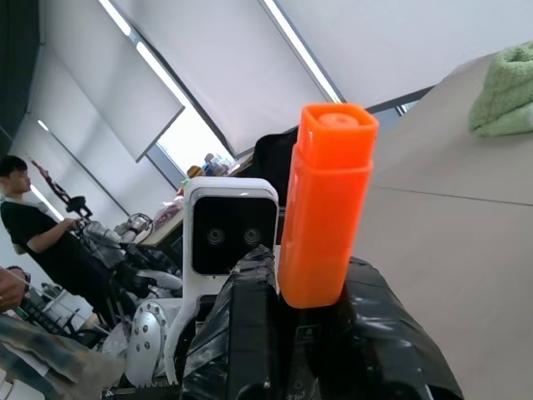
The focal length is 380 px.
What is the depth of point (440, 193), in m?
0.442
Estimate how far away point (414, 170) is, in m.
0.527
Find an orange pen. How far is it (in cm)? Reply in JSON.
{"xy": [332, 154], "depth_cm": 5.6}
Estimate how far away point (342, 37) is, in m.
1.162
